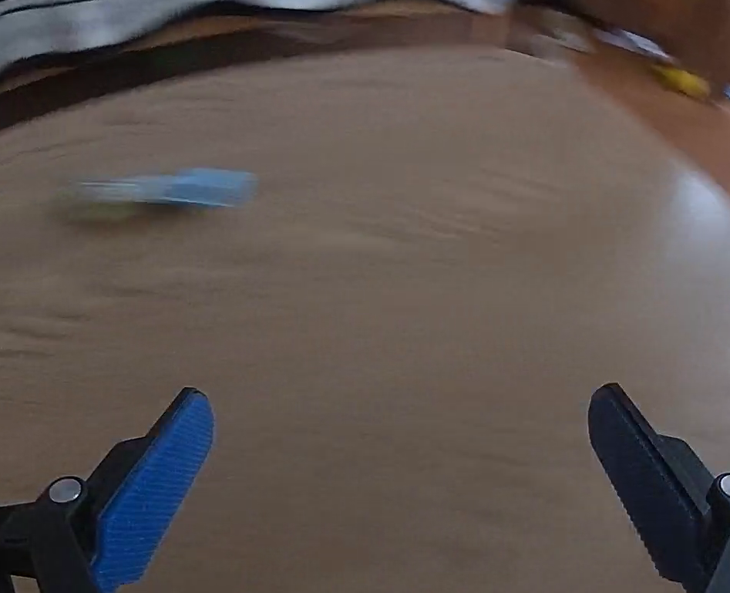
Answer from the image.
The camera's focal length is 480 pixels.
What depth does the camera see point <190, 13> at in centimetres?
Depth: 72.1 cm.
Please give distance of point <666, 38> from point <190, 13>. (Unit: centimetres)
Straight line: 181.8 cm.
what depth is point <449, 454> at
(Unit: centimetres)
It's 17.8 cm away.
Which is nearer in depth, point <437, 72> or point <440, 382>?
Point <440, 382> is in front.
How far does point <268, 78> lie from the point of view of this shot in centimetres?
It's about 33.7 cm away.
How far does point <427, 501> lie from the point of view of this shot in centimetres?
Roughly 16.7 cm.
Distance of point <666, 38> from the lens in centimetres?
Looks like 145.4 cm.
